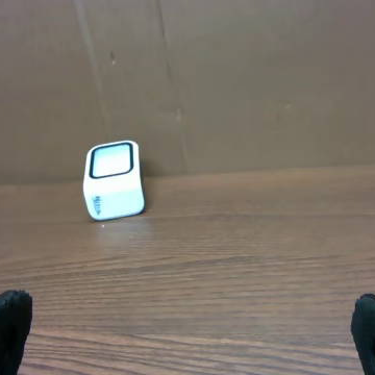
<question>am i left of the scanner at [113, 180]
A. No
B. Yes</question>
<answer>A</answer>
<question>What is the depth gap between the gripper fingertips and the scanner at [113, 180], along the approach direction only?
A. 20.3 cm
B. 39.1 cm
C. 75.4 cm
D. 145.5 cm</question>
<answer>B</answer>
